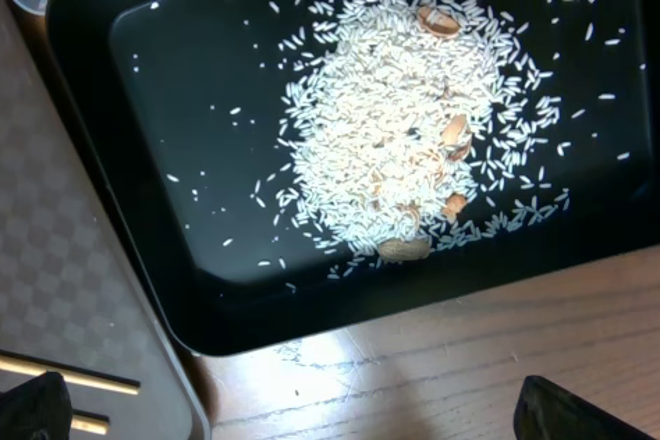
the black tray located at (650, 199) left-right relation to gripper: right
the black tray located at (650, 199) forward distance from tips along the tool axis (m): 0.156
